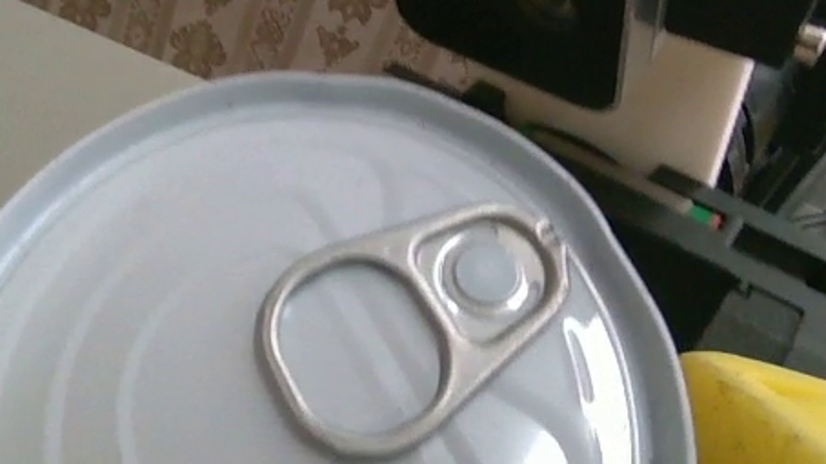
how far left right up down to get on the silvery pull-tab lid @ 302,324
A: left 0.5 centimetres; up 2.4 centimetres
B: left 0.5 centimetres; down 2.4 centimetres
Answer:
A
